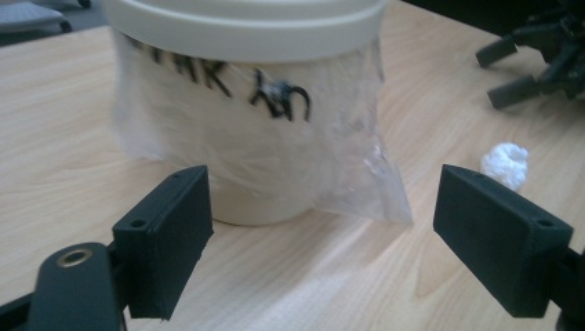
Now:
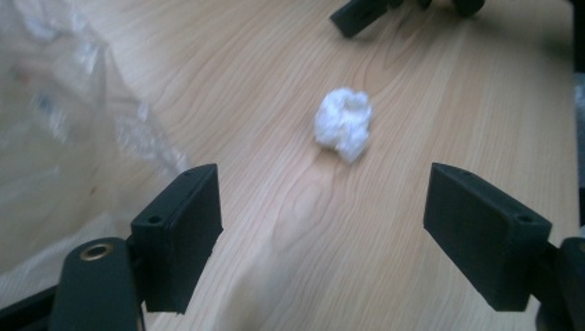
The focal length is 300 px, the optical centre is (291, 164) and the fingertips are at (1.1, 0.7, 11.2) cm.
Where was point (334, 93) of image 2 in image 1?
[503, 144]
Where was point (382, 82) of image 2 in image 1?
[528, 146]
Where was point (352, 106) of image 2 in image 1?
[516, 156]
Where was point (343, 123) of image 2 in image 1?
[510, 165]
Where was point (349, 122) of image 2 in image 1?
[514, 165]
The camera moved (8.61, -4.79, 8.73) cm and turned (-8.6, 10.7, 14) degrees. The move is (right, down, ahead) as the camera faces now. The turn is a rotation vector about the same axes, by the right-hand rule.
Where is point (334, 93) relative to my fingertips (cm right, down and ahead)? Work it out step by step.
Match in image 1: (503, 144)
Lens distortion: small
With the camera's turn undone = (503, 144) rotated by (8.6, -10.7, -14) degrees = (418, 62)
Disparity in x = 418 − 334 = 84 px
Pixels from centre = 418 − 291 = 127 px
Depth = (focal length × move right − pixels from centre × move ahead) ÷ disparity = (300 × 8.61 − 127 × 8.73) ÷ 84 = (2583 − 1108.71) ÷ 84 = 1474.29 ÷ 84 = 17.6 cm
Right of the camera = (x − centre x) × depth ÷ focal length = (334 − 291) × 17.6 ÷ 300 = 2.5 cm
Down from the camera = (y − centre y) × depth ÷ focal length = (93 − 164) × 17.6 ÷ 300 = -4.2 cm
From the fingertips = (right, down, depth) − fingertips = (2.5, -4.2, 17.6) − (1.1, 0.7, 11.2) = (1.4, -4.9, 6.4) cm
Would the fingertips close on that exact spot? no
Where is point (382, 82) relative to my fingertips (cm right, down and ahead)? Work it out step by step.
Match in image 1: (528, 146)
Lens distortion: small
With the camera's turn undone = (528, 146) rotated by (8.6, -10.7, -14) degrees = (439, 59)
Disparity in x = 439 − 382 = 57 px
Pixels from centre = 439 − 291 = 148 px
Depth = (focal length × move right − pixels from centre × move ahead) ÷ disparity = (300 × 8.61 − 148 × 8.73) ÷ 57 = (2583 − 1292.04) ÷ 57 = 1290.96 ÷ 57 = 22.6 cm
Right of the camera = (x − centre x) × depth ÷ focal length = (382 − 291) × 22.6 ÷ 300 = 6.9 cm
Down from the camera = (y − centre y) × depth ÷ focal length = (82 − 164) × 22.6 ÷ 300 = -6.2 cm
From the fingertips = (right, down, depth) − fingertips = (6.9, -6.2, 22.6) − (1.1, 0.7, 11.2) = (5.8, -6.9, 11.4) cm
Would the fingertips close on that exact spot? no
